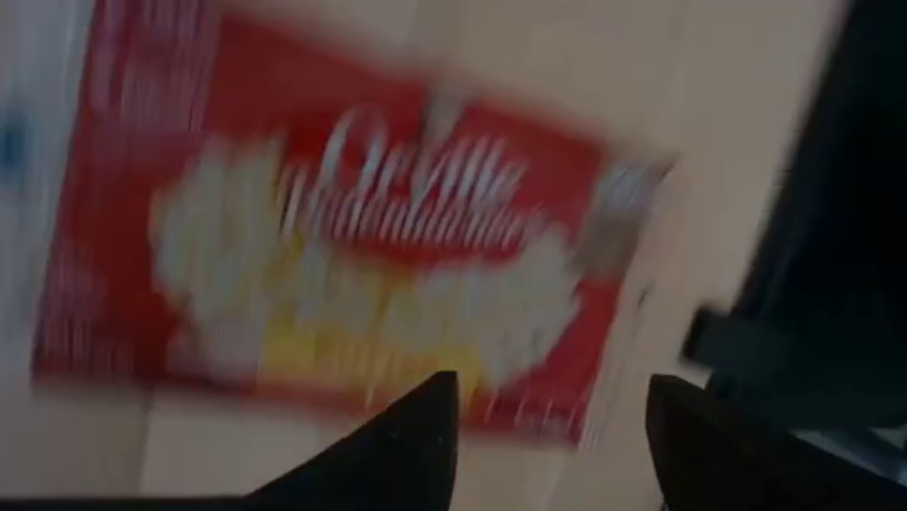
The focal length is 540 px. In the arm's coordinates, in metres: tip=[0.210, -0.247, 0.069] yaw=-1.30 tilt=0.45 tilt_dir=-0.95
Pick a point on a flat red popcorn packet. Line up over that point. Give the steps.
Flat red popcorn packet: at (332, 249)
Going straight down, the gripper lands at: (447, 321)
Gap right in the image ≈ -0.035 m
Gap up in the image ≈ 0.025 m
Image right, in the arm's axes = (cos(yaw), sin(yaw)) = (cos(-1.30), sin(-1.30)) = (0.267, -0.964)
Image up, in the arm's axes = (-sin(yaw), cos(yaw)) = (0.964, 0.267)
Move = gap right · image right + gap up · image up = -0.035 · (0.267, -0.964) + 0.025 · (0.964, 0.267) = (0.015, 0.040) m
Goal = tip + move = (0.210, -0.247) + (0.015, 0.040) = (0.225, -0.207) m
Length of the move = √(0.015² + 0.040²) = 0.043 m
Already lined up (within 0.02 m)? 0.043 ≥ 0.02, so no
